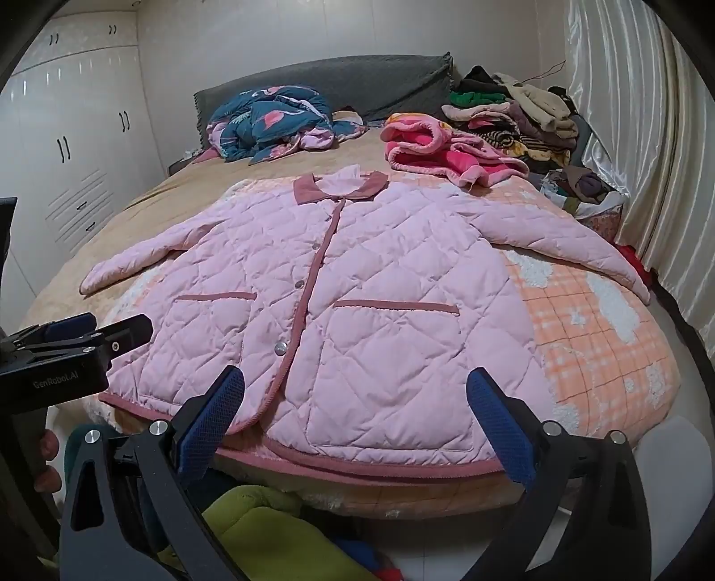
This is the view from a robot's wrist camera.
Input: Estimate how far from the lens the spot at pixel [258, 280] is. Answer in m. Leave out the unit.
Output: 0.358
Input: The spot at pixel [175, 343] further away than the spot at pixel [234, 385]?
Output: Yes.
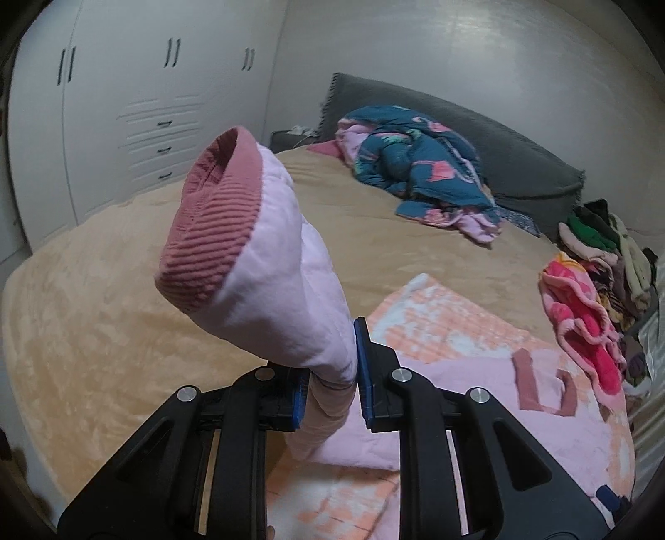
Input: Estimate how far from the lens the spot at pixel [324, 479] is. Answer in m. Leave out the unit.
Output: 0.228
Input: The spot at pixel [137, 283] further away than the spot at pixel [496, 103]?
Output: No.
